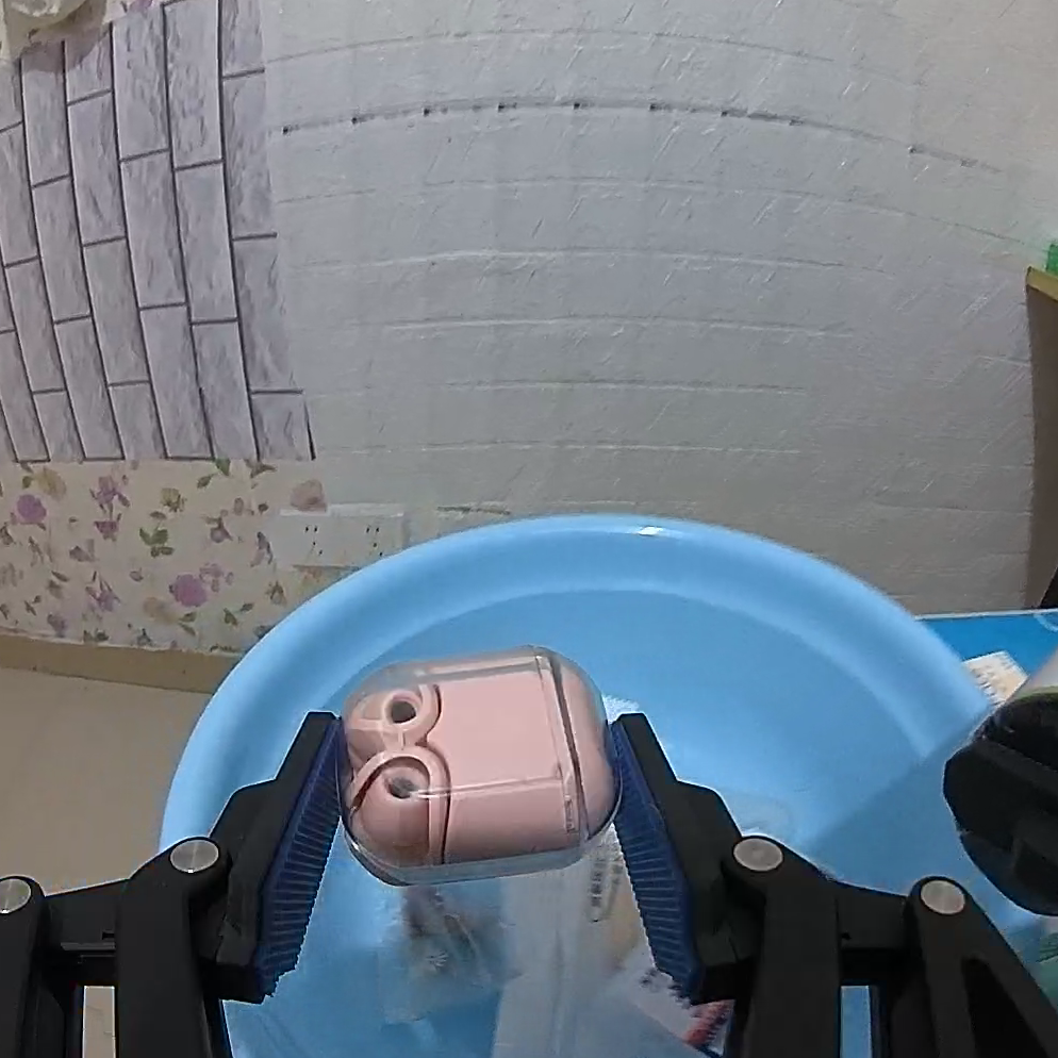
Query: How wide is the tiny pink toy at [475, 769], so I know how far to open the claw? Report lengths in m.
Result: 0.043 metres
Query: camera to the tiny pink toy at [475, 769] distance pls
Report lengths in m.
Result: 0.099 metres
